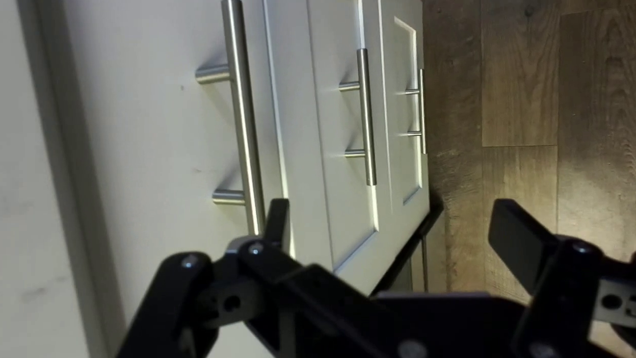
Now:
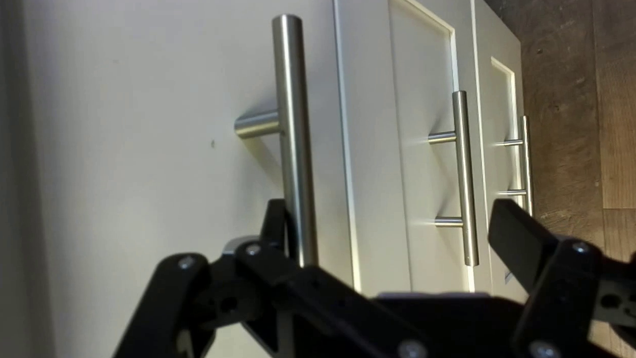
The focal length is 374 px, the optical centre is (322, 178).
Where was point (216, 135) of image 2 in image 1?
[183, 81]
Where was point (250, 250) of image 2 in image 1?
on the gripper
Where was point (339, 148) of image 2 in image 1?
[269, 93]
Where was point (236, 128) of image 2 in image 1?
[196, 76]
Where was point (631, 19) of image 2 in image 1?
out of view
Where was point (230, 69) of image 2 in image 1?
[189, 34]
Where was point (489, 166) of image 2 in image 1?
[391, 111]
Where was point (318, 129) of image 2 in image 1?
[253, 78]
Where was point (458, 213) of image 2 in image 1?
[362, 146]
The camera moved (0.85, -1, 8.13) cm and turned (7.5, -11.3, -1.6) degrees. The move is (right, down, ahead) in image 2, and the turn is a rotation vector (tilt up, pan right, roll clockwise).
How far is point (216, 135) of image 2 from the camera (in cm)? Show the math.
In image 1: (183, 81)
Lens distortion: small
With the camera's turn undone = (183, 81) rotated by (-7.5, 11.3, 1.6) degrees = (266, 133)
Disparity in x = 266 - 216 = 50 px
Pixels from centre = 266 - 322 = -56 px
Depth = (focal length · move right - pixels from centre · move ahead) / disparity = (374 · 0.85 - (-56) · 8.13) / 50 = (317.9 - (-455.28)) / 50 = 773.18 / 50 = 15.5 cm
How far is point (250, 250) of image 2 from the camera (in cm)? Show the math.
In image 1: it moves with the camera, so can't triangulate
Depth by eye ≈ 11.3 cm
